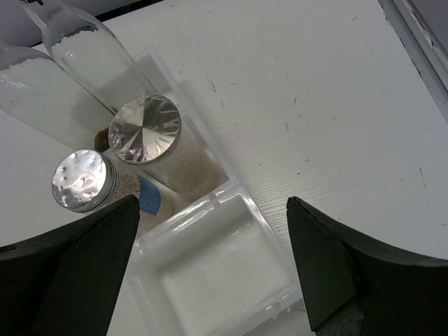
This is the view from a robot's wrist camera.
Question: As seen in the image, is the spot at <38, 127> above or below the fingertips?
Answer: above

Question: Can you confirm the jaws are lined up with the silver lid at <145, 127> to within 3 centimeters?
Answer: nope

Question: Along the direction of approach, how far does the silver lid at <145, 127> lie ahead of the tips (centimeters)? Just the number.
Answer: 10.0

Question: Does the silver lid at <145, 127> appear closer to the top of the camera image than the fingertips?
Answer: yep

